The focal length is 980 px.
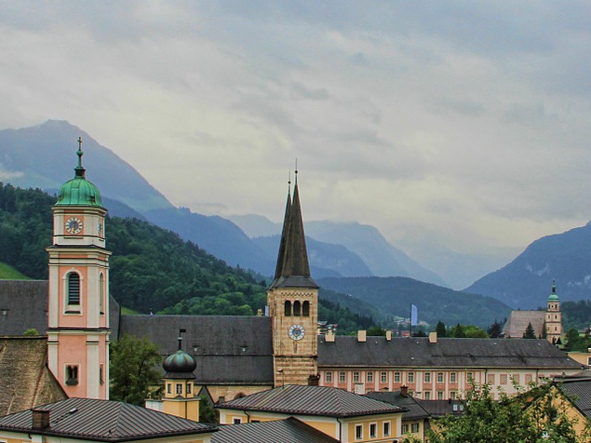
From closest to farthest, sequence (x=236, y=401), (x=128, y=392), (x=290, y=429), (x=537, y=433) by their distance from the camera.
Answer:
1. (x=537, y=433)
2. (x=290, y=429)
3. (x=236, y=401)
4. (x=128, y=392)

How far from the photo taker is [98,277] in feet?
201

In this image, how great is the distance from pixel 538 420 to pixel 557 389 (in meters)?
1.06

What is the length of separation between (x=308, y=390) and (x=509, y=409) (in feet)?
129

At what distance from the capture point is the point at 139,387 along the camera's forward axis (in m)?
78.9

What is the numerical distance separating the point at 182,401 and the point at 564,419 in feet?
118

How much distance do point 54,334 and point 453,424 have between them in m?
43.5

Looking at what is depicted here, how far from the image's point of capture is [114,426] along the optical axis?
140ft

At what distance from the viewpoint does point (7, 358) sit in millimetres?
56013

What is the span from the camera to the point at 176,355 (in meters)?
58.3

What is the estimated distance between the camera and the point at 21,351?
2220 inches

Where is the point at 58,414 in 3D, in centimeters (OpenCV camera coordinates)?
(-1078, 880, 4601)

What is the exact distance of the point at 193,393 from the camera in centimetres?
5645

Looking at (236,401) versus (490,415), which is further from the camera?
(236,401)

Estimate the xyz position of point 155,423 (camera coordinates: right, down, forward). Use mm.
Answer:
(-6017, 8778, 43452)

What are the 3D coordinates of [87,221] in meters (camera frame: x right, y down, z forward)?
(-12.77, 0.00, 61.41)

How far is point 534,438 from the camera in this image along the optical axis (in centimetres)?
1872

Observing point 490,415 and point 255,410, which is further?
point 255,410

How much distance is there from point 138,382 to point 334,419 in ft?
97.7

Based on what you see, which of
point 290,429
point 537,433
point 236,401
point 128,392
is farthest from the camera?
point 128,392

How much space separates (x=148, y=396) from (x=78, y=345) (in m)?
18.3

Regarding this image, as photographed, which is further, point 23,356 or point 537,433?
point 23,356

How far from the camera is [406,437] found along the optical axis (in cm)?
2264
